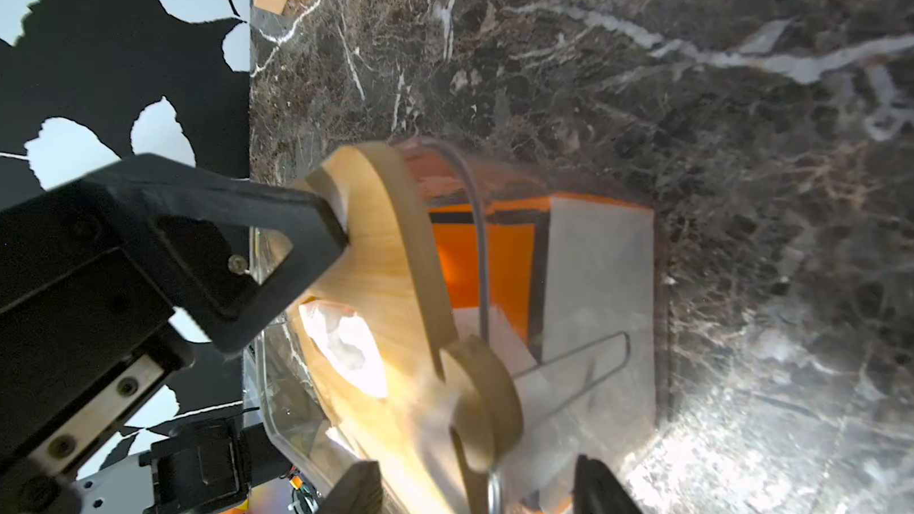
gripper to the bamboo lid at (x=387, y=259) move?? left right up down fwd back
No need to be exact. Reply in plain English. Answer: 0.02 metres left, 0.05 metres up and 0.01 metres forward, gripper frame.
